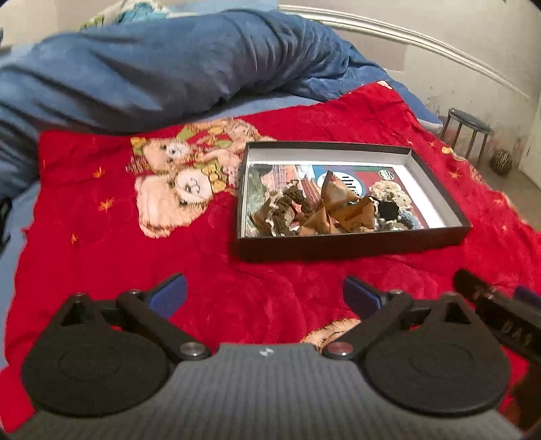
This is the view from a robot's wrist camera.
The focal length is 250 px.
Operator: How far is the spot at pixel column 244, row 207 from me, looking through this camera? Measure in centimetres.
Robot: ~33.3 centimetres
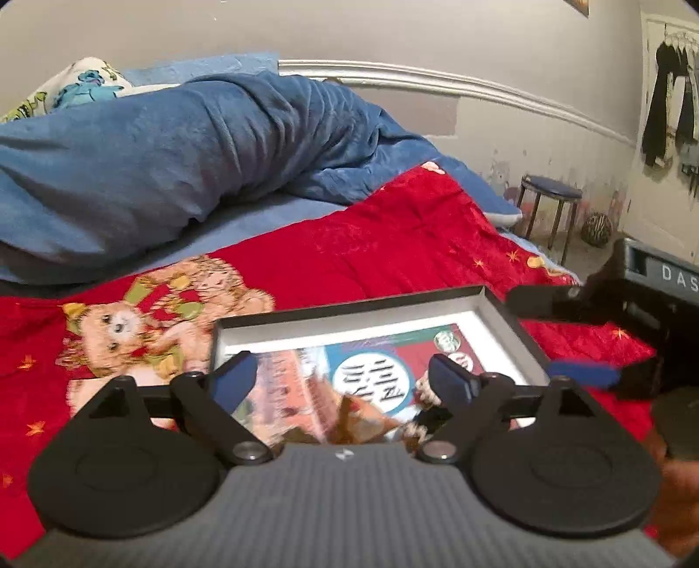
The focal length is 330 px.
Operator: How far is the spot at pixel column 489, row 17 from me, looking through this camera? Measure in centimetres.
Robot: ~95.0 centimetres
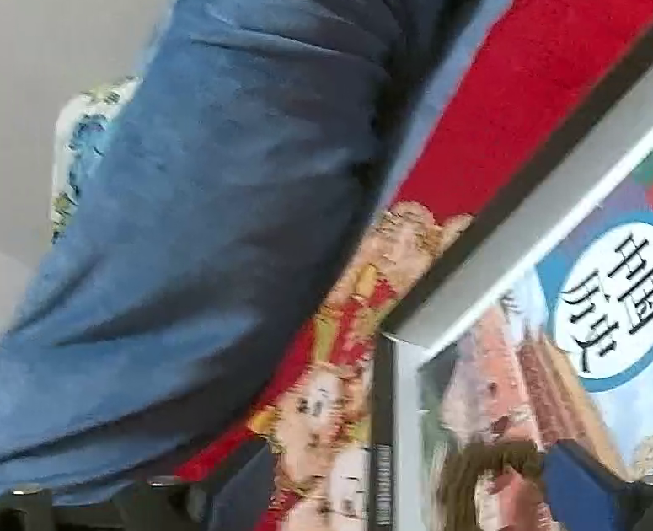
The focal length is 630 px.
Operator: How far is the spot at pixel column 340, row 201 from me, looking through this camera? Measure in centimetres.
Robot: ~66.6 centimetres
